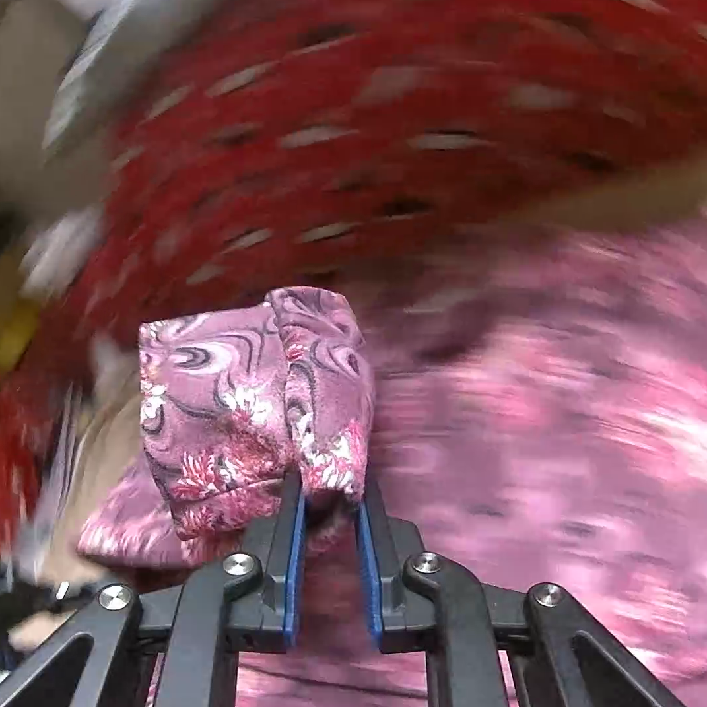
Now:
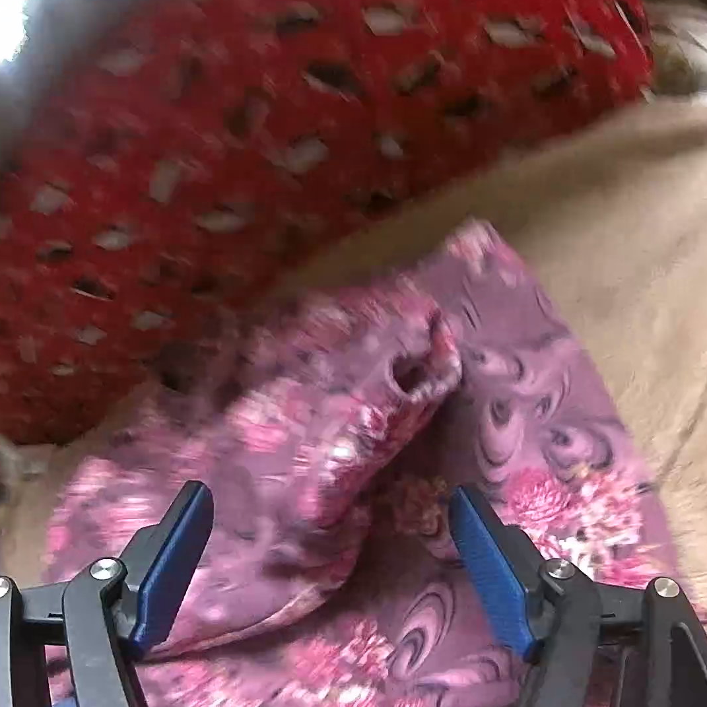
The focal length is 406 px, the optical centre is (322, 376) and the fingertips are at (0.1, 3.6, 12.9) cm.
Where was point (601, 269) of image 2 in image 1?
out of view
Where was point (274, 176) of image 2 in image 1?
[506, 108]
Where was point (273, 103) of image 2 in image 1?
[531, 32]
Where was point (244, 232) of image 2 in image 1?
[458, 158]
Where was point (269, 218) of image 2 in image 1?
[486, 150]
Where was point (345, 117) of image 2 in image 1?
[587, 67]
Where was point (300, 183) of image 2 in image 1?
[526, 123]
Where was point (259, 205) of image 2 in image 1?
[483, 134]
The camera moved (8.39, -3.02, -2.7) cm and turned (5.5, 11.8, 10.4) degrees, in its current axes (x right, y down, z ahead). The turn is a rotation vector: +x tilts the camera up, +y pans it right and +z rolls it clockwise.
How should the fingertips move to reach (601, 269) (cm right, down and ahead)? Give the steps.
Same point in image 1: out of view, so can't triangulate
Depth by eye ≈ 13.7 cm
Right of the camera ≈ 11.7 cm
Down from the camera ≈ -4.5 cm
From the fingertips = (right, down, depth) - fingertips = (11.7, -4.5, 13.7) - (0.1, 3.6, 12.9) = (11.6, -8.1, 0.8) cm
Is that point where the fingertips would close? no
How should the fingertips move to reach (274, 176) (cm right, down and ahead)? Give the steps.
Same point in image 1: (506, 108)
Lens distortion: too large to triangulate
Depth by eye ≈ 28.6 cm
Right of the camera ≈ -3.7 cm
Down from the camera ≈ -15.5 cm
From the fingertips = (right, down, depth) - fingertips = (-3.7, -15.5, 28.6) - (0.1, 3.6, 12.9) = (-3.8, -19.1, 15.7) cm
Is that point where the fingertips would close? no
